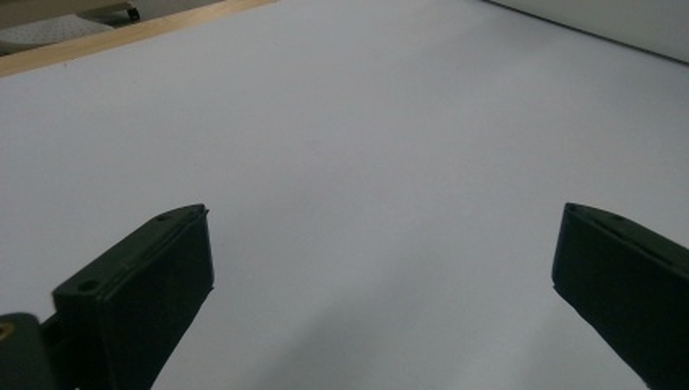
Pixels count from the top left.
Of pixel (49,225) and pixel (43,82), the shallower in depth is pixel (49,225).
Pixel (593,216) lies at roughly 8 centimeters from the camera.
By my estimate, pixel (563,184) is 20 centimeters from the camera.
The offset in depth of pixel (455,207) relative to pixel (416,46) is -13 centimeters.
